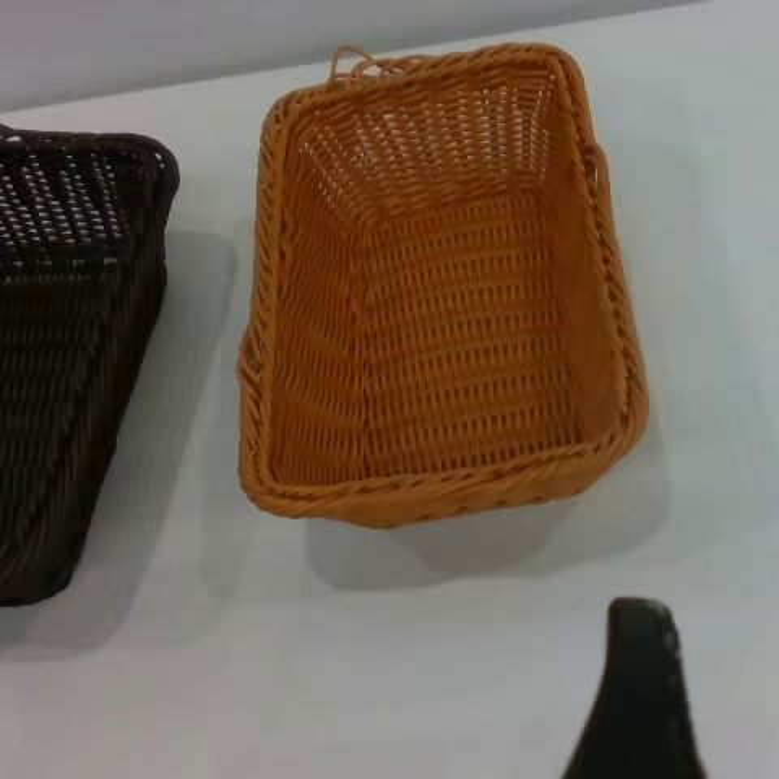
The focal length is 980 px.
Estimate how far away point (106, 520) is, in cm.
55.4
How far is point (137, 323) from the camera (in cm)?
59.2
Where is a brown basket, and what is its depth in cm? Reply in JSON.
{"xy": [440, 291], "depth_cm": 60.7}
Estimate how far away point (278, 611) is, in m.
0.515
